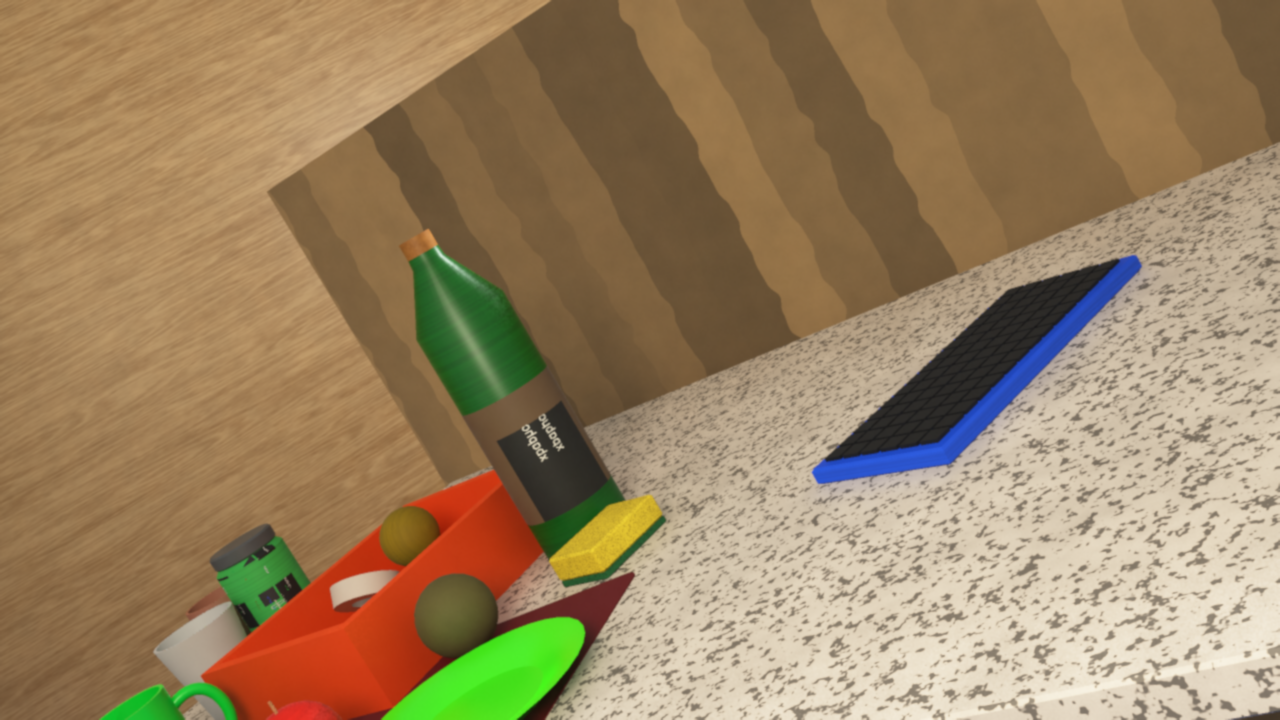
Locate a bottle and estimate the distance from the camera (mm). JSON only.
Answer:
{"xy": [507, 397], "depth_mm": 1120}

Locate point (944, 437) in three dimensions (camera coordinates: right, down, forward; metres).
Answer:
(0.208, 0.053, 0.892)

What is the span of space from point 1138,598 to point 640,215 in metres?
0.968

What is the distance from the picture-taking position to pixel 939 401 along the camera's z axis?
95.8 cm

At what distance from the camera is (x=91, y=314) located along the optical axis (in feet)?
10.506

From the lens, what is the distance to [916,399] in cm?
99.6

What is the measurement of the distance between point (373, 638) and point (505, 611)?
12.3 cm

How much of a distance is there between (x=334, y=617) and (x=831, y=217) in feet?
2.152

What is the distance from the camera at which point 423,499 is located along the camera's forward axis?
1341 mm

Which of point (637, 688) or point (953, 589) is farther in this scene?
point (637, 688)

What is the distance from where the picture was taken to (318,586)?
48.70 inches

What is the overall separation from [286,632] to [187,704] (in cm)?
231.1

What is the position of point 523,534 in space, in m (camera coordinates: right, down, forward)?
(-0.107, 0.161, 1.200)

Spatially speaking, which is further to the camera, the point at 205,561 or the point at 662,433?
the point at 205,561

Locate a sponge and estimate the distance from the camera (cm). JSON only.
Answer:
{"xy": [607, 541], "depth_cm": 105.1}

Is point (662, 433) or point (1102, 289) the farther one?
point (662, 433)

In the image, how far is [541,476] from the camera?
1132 mm

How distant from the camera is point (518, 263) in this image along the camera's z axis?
5.259 ft

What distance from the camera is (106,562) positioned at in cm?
321.1
